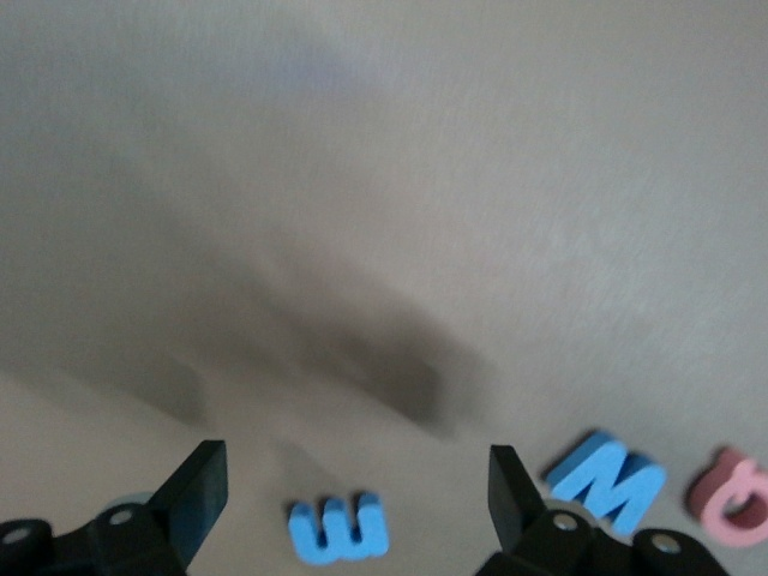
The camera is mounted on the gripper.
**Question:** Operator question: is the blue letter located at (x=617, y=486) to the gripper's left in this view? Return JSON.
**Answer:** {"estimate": false}

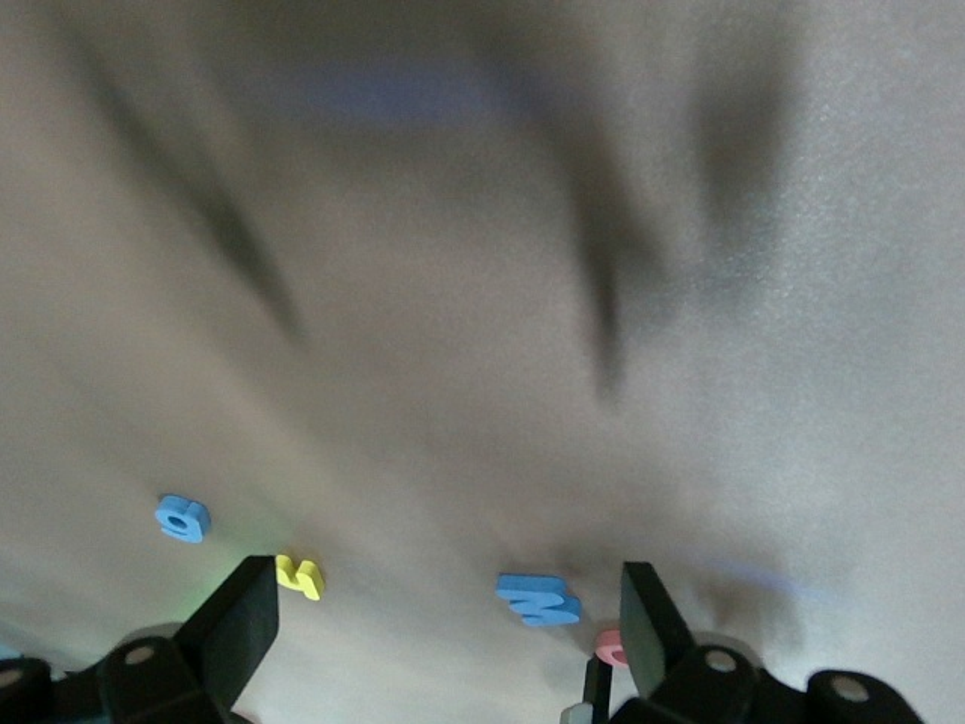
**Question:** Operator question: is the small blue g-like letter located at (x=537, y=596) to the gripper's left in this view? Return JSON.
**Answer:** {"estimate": false}

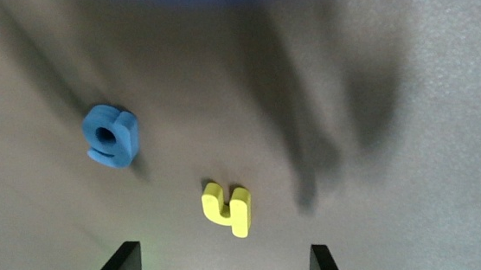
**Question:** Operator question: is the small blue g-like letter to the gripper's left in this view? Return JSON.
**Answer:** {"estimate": true}

